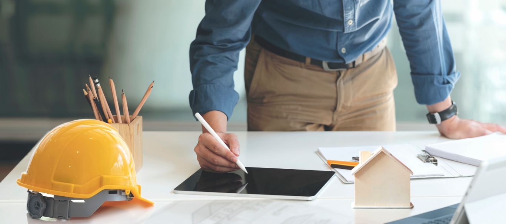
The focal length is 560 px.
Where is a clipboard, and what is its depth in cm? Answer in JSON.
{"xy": [402, 156], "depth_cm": 107.7}
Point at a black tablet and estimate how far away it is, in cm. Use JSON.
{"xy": [257, 184], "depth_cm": 92.6}
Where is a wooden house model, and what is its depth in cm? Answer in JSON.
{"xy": [381, 181], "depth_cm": 83.0}
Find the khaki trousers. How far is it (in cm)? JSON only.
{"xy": [319, 94], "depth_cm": 140.6}
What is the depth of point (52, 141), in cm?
78.8
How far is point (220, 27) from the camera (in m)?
1.18
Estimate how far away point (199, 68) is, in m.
1.18
